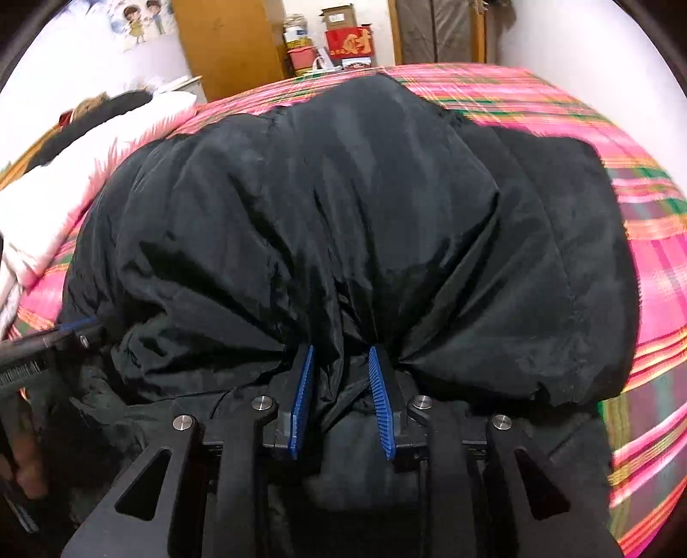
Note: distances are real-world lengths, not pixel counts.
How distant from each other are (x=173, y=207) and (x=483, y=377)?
15.6 centimetres

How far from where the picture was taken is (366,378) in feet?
0.351

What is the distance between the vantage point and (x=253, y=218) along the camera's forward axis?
0.353 feet

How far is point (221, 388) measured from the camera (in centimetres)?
11.3

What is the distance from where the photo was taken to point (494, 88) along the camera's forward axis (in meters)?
0.421

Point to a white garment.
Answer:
(64, 180)

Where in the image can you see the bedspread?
(644, 266)

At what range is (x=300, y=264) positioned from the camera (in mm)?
105

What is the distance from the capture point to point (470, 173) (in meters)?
0.093

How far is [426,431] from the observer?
0.217 ft

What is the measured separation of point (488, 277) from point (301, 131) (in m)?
0.109

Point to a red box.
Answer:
(350, 41)

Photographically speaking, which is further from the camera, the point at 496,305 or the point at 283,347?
the point at 283,347

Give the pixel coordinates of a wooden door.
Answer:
(227,43)

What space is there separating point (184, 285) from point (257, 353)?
1.90 inches

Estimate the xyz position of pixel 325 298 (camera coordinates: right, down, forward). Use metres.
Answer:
(-0.006, 0.004, 0.105)

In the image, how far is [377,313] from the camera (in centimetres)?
10.6

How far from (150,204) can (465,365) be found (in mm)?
165

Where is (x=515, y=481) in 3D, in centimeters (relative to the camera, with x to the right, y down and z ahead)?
(4.2, 4.6, 4.0)
